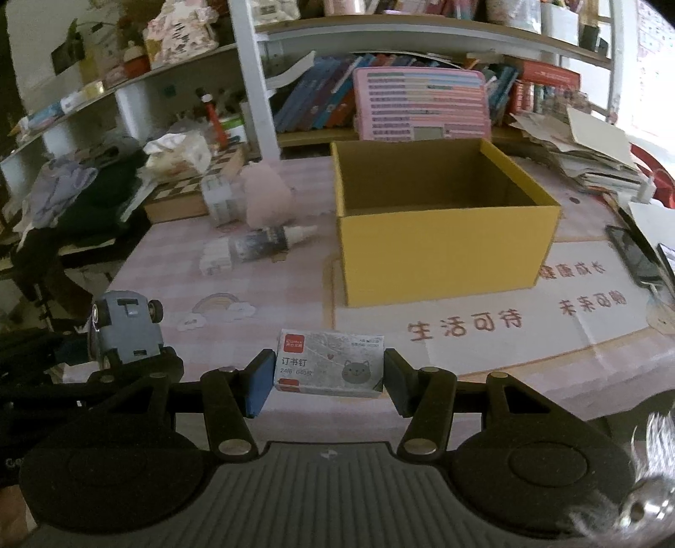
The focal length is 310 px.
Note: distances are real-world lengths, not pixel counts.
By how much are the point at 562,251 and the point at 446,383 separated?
1.444 feet

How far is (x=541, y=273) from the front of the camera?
13.75 inches

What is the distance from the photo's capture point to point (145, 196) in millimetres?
585

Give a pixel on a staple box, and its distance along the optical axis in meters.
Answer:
(330, 363), 0.134 meters

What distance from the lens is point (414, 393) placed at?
9.2 centimetres

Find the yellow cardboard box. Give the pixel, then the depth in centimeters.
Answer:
(443, 257), 29.5 centimeters

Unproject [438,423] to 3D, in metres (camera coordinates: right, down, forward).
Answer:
(0.026, 0.033, 0.064)

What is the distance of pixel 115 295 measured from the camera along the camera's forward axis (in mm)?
143

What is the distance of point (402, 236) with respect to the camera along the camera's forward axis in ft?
0.919

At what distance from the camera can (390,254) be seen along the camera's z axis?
11.63 inches

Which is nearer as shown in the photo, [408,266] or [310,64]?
[408,266]

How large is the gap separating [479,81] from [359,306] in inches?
25.15

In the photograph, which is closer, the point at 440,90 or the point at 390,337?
the point at 390,337

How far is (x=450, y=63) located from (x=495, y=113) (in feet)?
0.590

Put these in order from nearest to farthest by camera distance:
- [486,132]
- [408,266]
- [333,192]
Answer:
[408,266]
[333,192]
[486,132]

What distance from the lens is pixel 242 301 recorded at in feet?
1.244

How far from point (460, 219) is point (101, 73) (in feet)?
3.316

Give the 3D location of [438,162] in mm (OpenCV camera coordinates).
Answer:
(171, -179, 435)

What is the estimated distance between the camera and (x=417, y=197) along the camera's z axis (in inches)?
18.87
